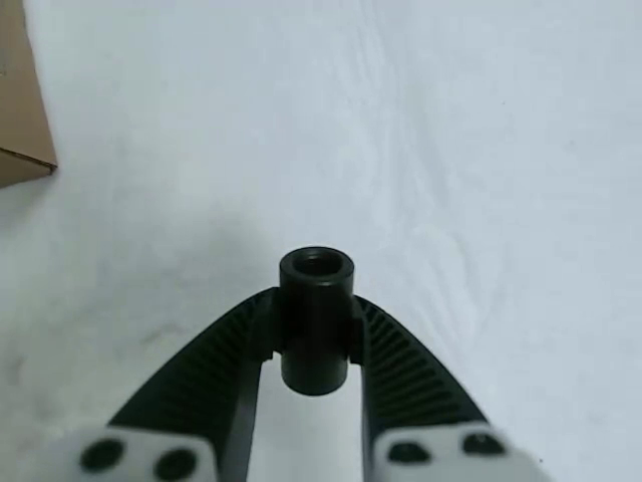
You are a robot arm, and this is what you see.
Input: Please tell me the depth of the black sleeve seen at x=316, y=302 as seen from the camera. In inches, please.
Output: approximately 4.7 inches
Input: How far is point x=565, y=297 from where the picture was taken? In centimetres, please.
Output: approximately 17.8 centimetres
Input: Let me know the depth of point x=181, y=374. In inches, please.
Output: approximately 3.8 inches
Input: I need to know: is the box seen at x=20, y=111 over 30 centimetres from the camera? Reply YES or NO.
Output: NO
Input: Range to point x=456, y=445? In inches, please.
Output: approximately 2.9 inches
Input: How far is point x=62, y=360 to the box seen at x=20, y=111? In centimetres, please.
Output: approximately 10.3 centimetres
